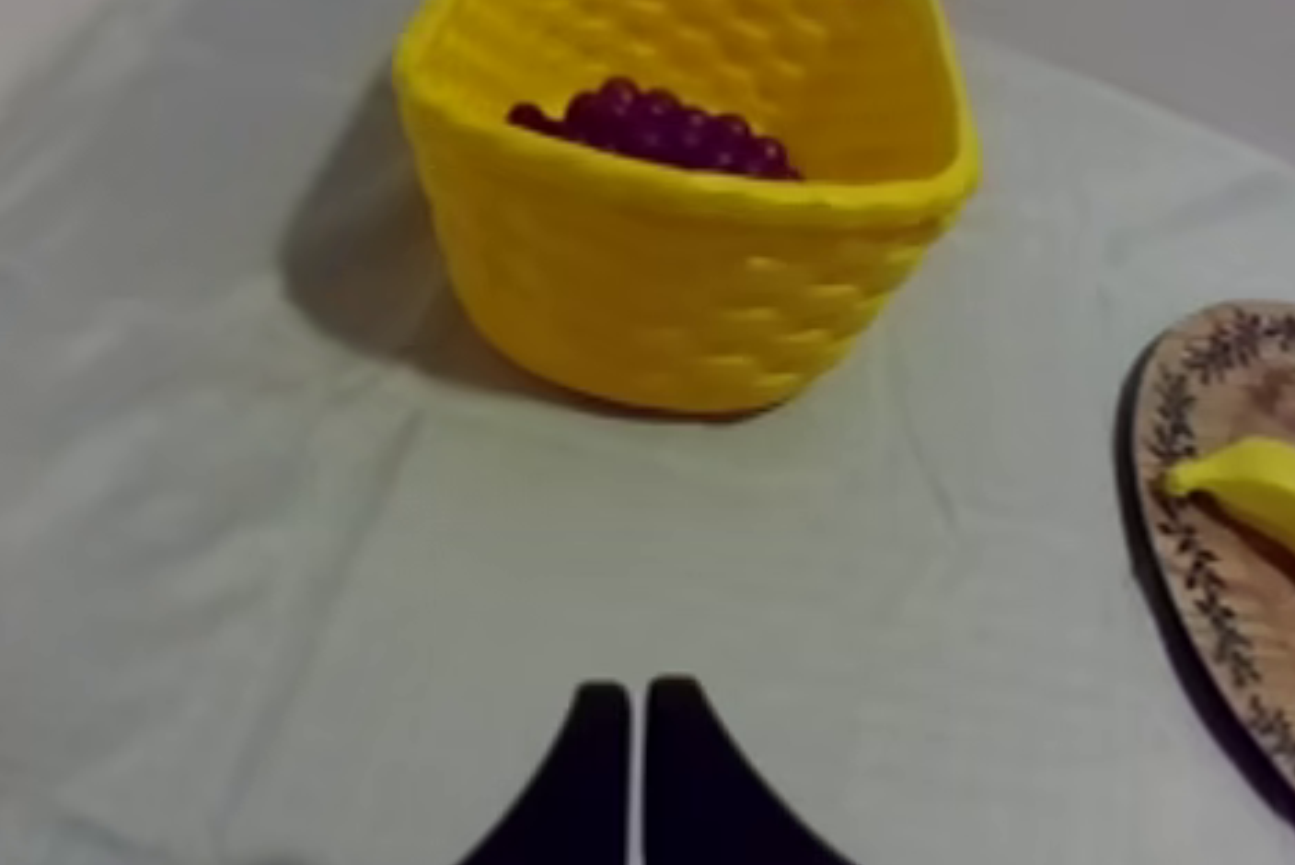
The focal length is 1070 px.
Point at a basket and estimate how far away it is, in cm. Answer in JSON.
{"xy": [680, 280], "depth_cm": 31.4}
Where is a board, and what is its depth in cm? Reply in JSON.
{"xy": [1279, 606], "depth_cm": 35.4}
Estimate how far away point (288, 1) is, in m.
0.532
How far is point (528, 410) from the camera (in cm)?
37.4
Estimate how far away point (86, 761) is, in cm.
27.1
